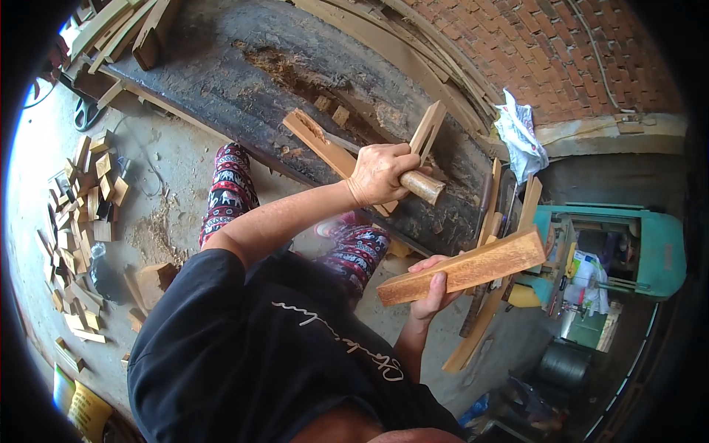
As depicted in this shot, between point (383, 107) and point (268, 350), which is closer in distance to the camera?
point (268, 350)

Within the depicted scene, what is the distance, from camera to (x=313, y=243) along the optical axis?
1143 millimetres

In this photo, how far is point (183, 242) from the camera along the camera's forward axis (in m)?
0.88

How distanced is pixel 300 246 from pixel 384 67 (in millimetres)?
897

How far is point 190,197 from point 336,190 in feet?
3.12

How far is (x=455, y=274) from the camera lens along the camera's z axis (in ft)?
0.93

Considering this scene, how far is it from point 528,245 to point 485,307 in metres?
0.60

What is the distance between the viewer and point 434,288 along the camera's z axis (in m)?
0.29

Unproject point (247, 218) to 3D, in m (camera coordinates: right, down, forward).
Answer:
(-0.147, -0.006, 0.286)

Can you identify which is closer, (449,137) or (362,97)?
(362,97)

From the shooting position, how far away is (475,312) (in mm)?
611

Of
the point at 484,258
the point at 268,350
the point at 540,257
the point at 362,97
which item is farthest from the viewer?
the point at 362,97

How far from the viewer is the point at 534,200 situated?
0.77 meters

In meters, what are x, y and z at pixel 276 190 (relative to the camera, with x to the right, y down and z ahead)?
(-0.379, -0.155, 1.051)

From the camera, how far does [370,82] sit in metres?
0.48

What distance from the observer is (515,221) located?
747 mm

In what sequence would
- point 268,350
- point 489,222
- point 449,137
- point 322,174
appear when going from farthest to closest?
point 489,222, point 449,137, point 322,174, point 268,350

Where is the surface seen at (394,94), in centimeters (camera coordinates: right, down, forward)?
(9.9, -32.3, 50.6)

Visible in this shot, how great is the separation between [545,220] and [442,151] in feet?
5.01

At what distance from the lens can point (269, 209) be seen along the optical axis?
0.979 feet

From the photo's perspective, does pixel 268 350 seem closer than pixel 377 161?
Yes

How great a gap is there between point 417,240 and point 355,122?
0.41 metres

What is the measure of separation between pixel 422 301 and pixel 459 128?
1.772ft
